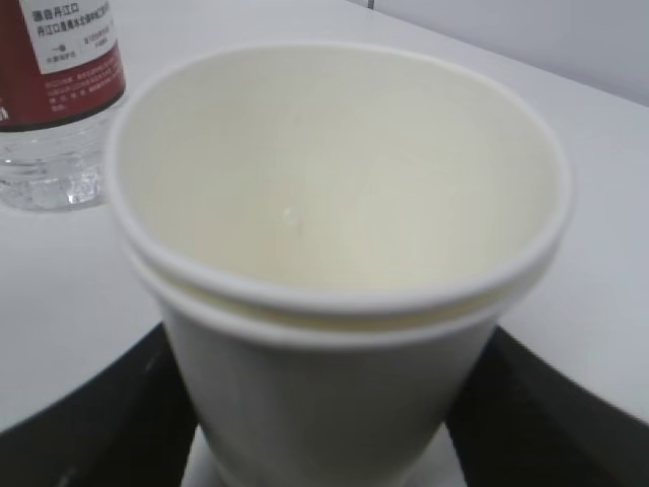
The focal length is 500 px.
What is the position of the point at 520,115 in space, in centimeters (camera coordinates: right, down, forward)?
(3.3, -1.9, 8.4)

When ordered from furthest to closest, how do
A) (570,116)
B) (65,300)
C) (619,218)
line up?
1. (570,116)
2. (619,218)
3. (65,300)

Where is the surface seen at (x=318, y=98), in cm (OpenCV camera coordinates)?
(-0.2, -2.6, 10.5)

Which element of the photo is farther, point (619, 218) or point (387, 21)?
point (387, 21)

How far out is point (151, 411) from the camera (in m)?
0.082

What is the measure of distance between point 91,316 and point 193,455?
6.0 centimetres

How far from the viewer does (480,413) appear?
9.5cm

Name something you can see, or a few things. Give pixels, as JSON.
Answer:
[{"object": "paper cup", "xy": [336, 275]}]

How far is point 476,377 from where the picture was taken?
0.315 feet

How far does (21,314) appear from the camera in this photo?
156 millimetres

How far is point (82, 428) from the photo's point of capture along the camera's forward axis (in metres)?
0.068

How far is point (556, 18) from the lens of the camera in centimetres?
34.8

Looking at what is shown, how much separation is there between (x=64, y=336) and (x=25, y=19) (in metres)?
0.098

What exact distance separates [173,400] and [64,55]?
0.129 metres

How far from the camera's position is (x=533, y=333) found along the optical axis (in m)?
0.157

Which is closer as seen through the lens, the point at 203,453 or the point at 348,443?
the point at 348,443

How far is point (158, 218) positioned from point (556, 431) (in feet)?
0.233

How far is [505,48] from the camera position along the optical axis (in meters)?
0.381
